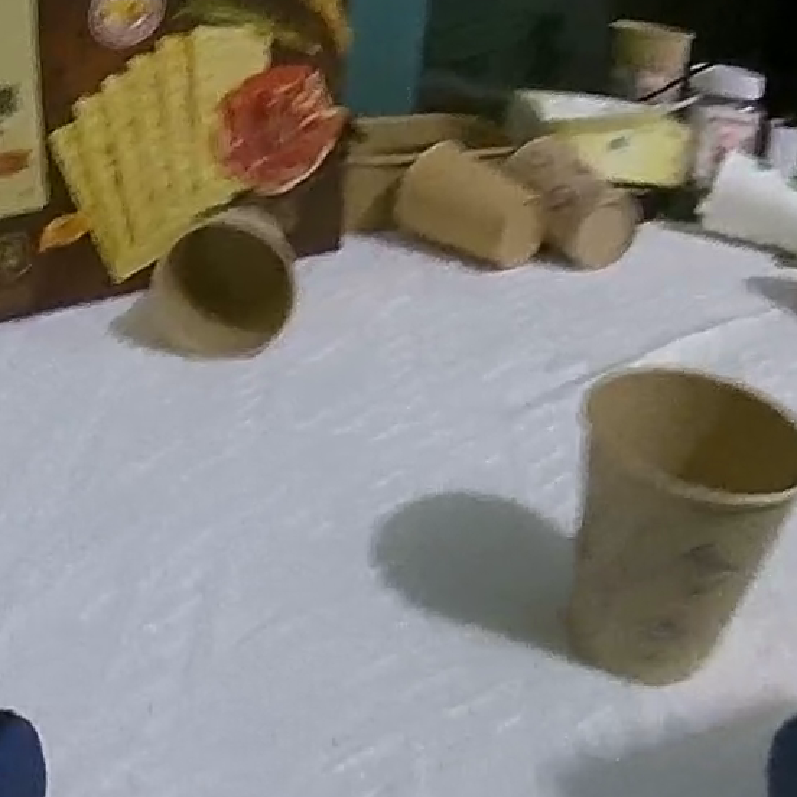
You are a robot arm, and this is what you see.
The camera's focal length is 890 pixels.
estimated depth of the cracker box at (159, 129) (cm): 47.7
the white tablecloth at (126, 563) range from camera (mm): 317
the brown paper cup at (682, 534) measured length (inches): 4.1
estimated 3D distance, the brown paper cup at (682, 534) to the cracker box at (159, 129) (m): 0.388
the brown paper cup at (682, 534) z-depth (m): 0.240
